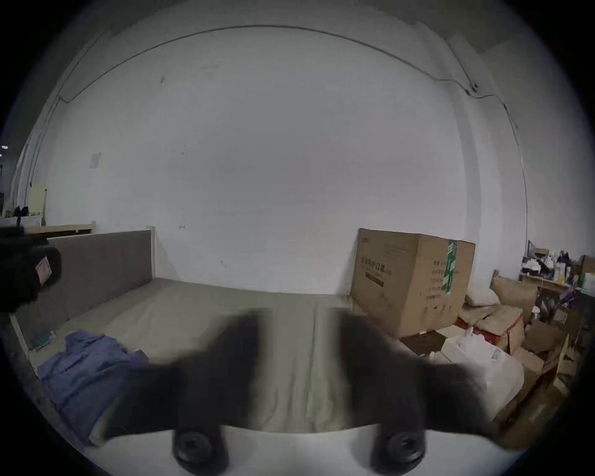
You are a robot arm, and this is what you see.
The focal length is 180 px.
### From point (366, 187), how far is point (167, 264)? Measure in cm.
about 158.4 cm

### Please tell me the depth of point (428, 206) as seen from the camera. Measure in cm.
about 124.7 cm

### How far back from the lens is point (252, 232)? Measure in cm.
about 113.4 cm

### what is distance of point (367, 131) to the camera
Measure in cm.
about 113.9 cm

